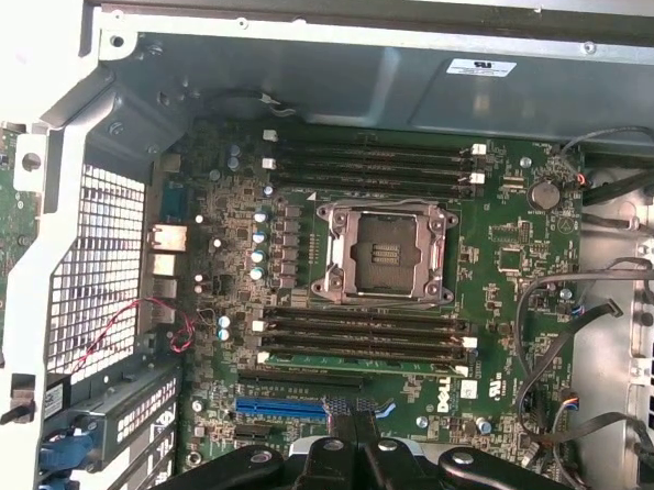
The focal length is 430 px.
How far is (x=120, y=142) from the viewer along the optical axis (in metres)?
0.23

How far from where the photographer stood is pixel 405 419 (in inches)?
12.39

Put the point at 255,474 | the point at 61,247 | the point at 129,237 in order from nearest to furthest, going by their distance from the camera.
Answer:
the point at 255,474 < the point at 61,247 < the point at 129,237

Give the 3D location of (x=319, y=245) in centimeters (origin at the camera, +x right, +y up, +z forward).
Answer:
(-0.6, 0.0, 31.8)

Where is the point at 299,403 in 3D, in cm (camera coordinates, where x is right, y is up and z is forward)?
(-2.0, -11.5, 31.3)

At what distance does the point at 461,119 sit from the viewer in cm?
28.8

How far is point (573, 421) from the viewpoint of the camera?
0.32 metres

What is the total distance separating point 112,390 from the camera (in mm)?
242

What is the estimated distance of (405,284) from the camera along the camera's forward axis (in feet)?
1.03

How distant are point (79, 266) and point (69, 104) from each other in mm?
79

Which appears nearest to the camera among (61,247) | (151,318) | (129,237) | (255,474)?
(255,474)

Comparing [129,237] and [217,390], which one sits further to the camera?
[217,390]

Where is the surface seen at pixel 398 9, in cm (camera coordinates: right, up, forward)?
(2.8, 9.3, 17.0)

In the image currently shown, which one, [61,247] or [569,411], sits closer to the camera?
[61,247]

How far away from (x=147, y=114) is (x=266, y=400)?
20.7 cm

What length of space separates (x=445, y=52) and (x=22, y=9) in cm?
17.2

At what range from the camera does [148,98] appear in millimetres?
220

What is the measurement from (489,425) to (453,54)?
0.834 ft

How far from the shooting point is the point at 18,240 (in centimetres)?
29.9

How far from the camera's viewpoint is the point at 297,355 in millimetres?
312

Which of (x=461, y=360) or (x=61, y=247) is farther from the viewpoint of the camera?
(x=461, y=360)

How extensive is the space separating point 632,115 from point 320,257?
0.21 metres

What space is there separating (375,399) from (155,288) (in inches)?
6.93
